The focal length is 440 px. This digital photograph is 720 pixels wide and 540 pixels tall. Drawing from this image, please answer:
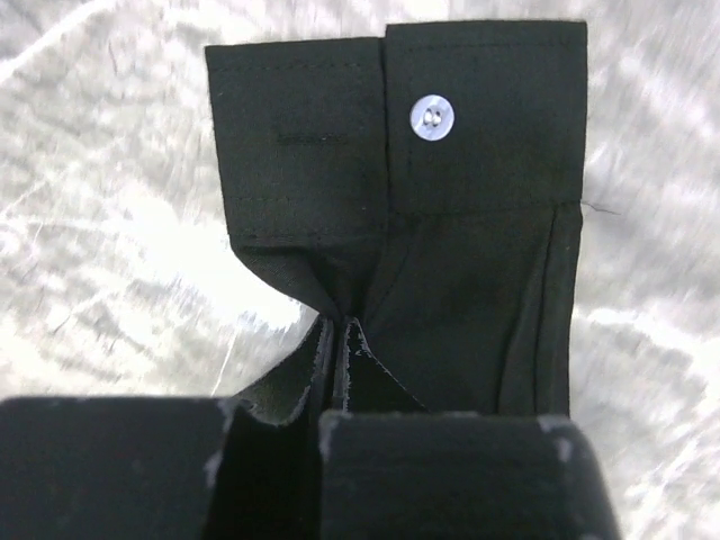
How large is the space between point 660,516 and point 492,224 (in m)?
0.14

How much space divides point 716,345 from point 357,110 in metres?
0.14

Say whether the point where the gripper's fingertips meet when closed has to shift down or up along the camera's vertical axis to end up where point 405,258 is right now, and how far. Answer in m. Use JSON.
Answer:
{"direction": "up", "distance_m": 0.023}

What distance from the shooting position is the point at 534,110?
0.13 m

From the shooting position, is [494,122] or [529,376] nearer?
[494,122]

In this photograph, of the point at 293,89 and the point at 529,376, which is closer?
the point at 293,89

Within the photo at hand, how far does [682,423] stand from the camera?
0.16m

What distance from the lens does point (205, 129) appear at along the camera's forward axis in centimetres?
13.8

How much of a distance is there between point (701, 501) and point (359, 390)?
166 mm

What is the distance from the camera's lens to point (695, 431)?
0.16 metres

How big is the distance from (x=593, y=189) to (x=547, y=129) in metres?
0.03

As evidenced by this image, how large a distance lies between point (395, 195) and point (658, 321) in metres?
0.10

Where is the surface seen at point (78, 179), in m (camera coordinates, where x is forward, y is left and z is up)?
(0.144, 0.093, 0.031)

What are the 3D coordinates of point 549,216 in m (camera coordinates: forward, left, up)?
(0.140, -0.061, 0.018)

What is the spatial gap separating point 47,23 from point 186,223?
0.233 feet

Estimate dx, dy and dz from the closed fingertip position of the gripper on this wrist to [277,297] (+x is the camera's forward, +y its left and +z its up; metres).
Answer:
(0.002, 0.022, 0.009)

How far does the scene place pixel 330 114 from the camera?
0.442ft

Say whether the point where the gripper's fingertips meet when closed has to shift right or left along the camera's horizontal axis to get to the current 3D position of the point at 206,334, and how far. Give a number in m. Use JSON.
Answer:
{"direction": "left", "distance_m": 0.048}

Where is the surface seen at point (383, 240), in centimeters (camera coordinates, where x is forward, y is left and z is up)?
(14.4, -0.8, 1.1)

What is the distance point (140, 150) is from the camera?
0.14 metres

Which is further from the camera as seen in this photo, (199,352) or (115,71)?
(199,352)

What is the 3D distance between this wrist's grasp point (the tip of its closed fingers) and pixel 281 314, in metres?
0.02

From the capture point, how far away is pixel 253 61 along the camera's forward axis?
0.13 metres

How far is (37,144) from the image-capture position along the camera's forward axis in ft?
0.47

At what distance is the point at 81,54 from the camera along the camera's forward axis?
5.27 inches
